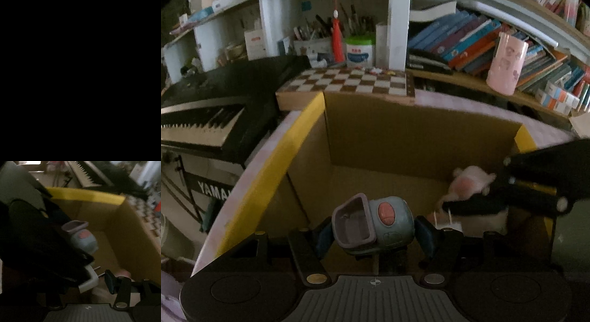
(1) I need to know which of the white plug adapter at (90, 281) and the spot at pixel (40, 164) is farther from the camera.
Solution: spot at pixel (40, 164)
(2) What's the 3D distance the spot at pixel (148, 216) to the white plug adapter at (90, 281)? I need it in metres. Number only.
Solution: 0.379
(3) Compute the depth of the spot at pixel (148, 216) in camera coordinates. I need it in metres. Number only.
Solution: 0.369
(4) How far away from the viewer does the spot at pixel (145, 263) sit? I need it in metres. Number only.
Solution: 0.179
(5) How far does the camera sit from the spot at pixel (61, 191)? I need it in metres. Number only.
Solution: 0.182
